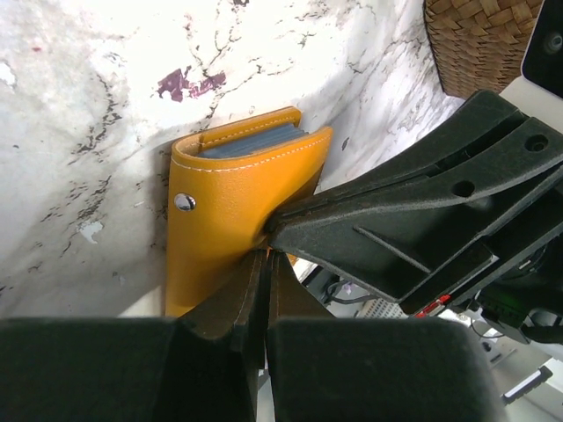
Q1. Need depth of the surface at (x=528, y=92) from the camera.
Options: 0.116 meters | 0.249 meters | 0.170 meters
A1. 0.170 meters

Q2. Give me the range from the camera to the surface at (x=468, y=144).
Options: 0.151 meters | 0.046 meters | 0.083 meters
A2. 0.151 meters

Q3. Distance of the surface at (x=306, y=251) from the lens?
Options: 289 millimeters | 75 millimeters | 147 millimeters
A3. 147 millimeters

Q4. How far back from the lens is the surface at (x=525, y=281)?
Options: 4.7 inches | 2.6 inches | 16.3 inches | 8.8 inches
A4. 8.8 inches

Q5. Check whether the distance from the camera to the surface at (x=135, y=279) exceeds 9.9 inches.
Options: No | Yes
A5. No

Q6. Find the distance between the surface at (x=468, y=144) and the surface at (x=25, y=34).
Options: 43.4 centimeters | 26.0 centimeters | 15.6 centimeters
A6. 15.6 centimeters

